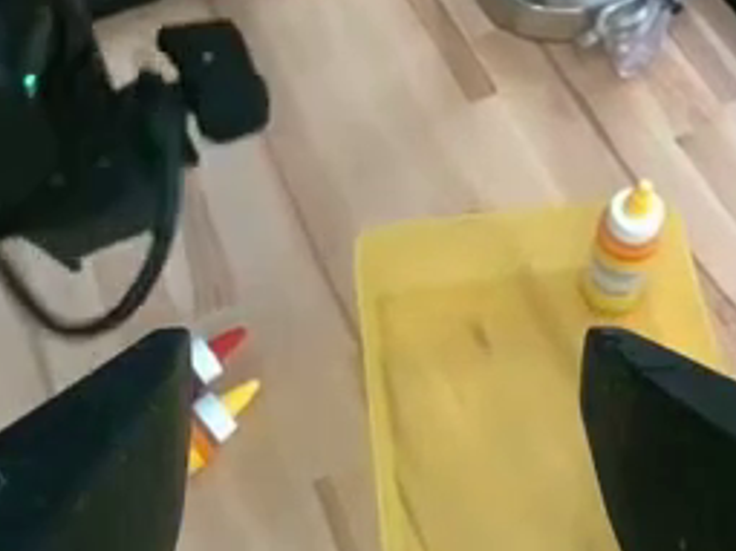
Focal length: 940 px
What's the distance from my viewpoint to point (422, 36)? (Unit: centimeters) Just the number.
69.5

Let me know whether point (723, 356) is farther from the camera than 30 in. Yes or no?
No

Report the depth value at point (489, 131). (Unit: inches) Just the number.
25.6

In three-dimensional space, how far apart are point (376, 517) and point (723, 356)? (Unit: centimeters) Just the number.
22.5

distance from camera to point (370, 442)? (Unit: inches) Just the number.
21.9

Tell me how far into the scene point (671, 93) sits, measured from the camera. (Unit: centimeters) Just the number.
65.4

